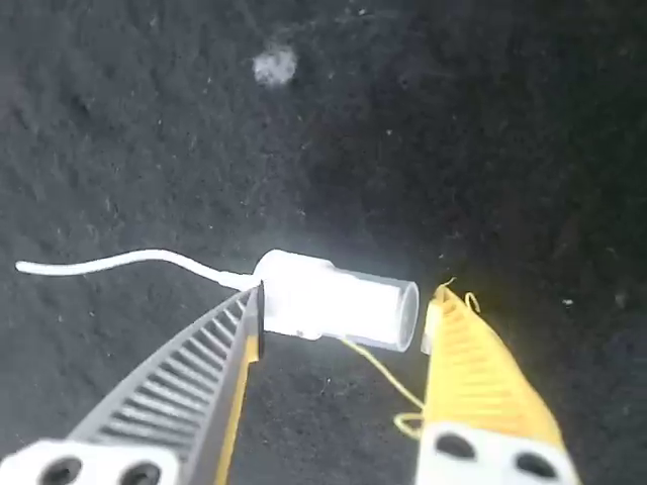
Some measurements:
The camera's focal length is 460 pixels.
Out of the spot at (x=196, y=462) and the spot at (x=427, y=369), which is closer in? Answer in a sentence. Comparing the spot at (x=196, y=462) and the spot at (x=427, y=369), the smaller distance from the camera belongs to the spot at (x=196, y=462).
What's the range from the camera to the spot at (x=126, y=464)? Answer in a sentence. In camera coordinates, the spot at (x=126, y=464) has a depth of 6.9 centimeters.
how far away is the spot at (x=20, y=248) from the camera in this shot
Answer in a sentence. Looking through the camera, the spot at (x=20, y=248) is about 19.6 centimeters away.
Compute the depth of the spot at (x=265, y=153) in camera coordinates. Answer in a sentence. The image puts the spot at (x=265, y=153) at a depth of 13.8 centimeters.
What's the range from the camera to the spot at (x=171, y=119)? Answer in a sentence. The range from the camera to the spot at (x=171, y=119) is 14.9 centimeters.
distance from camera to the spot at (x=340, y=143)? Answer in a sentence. The estimated depth of the spot at (x=340, y=143) from the camera is 12.7 centimeters.
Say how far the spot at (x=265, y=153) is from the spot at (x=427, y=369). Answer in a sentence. The distance from the spot at (x=265, y=153) to the spot at (x=427, y=369) is 7.9 centimeters.
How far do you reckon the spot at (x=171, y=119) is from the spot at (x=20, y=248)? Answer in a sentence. The distance from the spot at (x=171, y=119) to the spot at (x=20, y=248) is 10.1 centimeters.
